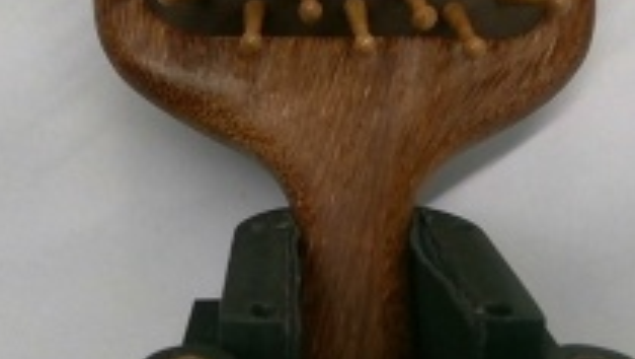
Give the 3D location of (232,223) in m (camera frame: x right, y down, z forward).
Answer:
(-0.016, 0.008, 0.122)

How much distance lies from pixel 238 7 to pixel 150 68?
1.5 cm

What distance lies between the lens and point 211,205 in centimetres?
12.3

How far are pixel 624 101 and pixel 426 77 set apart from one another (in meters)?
0.05

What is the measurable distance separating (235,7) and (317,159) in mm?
23

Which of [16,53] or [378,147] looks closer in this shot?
[378,147]

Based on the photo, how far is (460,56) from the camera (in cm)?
9.2

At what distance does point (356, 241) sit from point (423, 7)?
0.03 meters

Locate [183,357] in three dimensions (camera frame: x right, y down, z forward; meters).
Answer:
(-0.014, 0.019, 0.069)

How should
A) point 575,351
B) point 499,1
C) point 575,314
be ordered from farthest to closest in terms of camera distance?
point 575,314
point 499,1
point 575,351

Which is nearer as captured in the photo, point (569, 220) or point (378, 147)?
point (378, 147)

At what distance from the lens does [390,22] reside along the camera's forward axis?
91 mm

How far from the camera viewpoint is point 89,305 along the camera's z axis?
0.12m

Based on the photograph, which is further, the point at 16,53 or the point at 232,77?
the point at 16,53

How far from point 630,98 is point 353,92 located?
2.49 inches

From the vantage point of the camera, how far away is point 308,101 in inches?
3.52

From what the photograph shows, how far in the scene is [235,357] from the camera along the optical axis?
0.231 feet

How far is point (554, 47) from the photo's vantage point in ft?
0.30

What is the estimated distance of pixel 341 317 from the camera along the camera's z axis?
86 mm

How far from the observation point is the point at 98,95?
0.13 meters

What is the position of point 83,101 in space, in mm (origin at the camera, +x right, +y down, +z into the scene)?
(-46, -15, 128)

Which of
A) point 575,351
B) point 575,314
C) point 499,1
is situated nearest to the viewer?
point 575,351
